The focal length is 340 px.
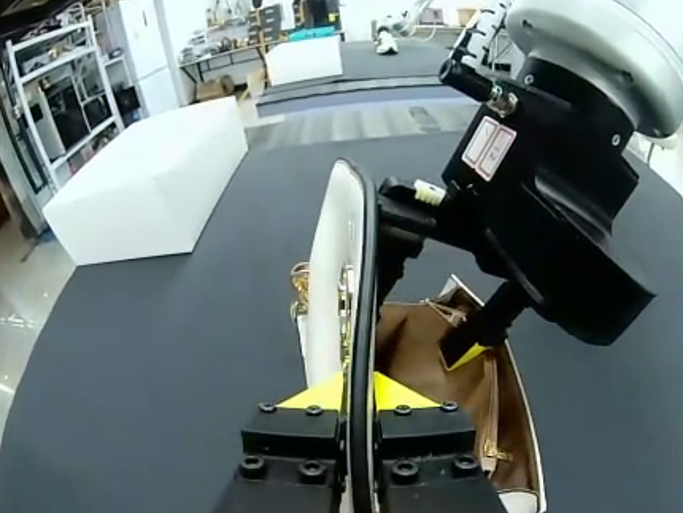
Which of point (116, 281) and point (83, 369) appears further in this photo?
point (116, 281)

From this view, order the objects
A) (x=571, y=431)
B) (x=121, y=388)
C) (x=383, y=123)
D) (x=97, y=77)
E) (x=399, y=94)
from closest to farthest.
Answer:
(x=571, y=431)
(x=121, y=388)
(x=383, y=123)
(x=399, y=94)
(x=97, y=77)

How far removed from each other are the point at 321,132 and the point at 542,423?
77.1 cm

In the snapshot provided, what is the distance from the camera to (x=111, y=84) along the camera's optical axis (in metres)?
3.108

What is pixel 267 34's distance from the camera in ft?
13.666

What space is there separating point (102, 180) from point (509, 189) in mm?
576

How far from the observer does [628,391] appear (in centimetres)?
24.2

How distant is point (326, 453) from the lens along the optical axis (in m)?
0.074

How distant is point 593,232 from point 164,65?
219.12 inches

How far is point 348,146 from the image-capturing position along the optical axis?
2.379ft

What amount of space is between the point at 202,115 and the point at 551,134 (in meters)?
0.677

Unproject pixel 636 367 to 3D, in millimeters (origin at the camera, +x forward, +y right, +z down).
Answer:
(257, 334, 128)

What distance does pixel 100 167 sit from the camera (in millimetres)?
503

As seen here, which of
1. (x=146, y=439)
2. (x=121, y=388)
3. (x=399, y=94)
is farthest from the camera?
(x=399, y=94)

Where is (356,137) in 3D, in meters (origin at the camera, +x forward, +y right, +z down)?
(0.760, 0.034, -0.281)

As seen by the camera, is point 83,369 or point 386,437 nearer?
point 386,437

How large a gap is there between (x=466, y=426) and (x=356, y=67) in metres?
1.693

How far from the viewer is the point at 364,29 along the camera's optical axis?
4.136 metres

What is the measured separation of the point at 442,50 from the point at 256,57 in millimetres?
3919

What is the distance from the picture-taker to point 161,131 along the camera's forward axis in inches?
23.05

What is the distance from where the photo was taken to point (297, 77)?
135.5 centimetres

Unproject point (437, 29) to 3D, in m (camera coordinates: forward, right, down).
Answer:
(3.998, 1.378, -3.364)

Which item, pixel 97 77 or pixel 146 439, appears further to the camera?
pixel 97 77
